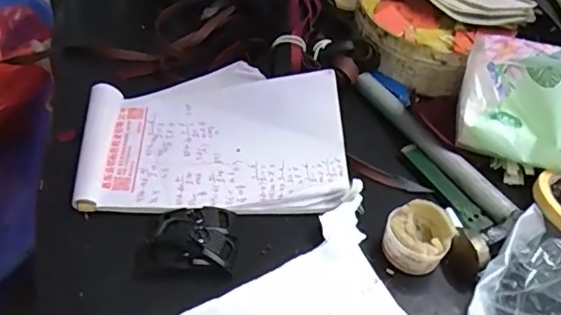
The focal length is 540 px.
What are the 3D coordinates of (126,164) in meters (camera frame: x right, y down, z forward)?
(-0.127, 0.006, 0.448)

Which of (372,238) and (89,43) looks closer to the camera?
(372,238)

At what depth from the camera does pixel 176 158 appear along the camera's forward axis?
457mm

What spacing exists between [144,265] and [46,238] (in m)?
0.090

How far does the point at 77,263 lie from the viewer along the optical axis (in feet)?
1.301

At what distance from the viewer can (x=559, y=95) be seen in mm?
420

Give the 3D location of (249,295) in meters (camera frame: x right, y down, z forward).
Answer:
(-0.021, 0.095, 0.370)

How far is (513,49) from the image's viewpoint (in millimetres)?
455

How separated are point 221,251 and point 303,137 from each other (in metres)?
0.129

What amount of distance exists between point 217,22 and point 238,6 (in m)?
0.030

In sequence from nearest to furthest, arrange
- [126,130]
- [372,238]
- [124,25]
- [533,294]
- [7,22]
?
[533,294], [372,238], [126,130], [124,25], [7,22]

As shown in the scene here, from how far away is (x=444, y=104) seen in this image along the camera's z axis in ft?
1.726

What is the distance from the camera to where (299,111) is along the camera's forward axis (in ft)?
1.543

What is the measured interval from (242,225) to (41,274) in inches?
6.03

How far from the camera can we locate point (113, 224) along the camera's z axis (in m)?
0.415

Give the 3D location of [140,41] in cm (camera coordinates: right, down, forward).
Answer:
(-15.1, -12.5, 58.7)

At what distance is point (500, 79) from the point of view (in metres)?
0.444

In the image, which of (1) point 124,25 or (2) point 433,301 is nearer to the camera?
(2) point 433,301

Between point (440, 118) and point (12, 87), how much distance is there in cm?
52.8

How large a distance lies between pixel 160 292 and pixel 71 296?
6.2 cm

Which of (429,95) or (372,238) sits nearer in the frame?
(372,238)

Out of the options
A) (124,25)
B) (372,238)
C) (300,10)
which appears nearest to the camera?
(372,238)

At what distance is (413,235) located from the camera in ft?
1.281
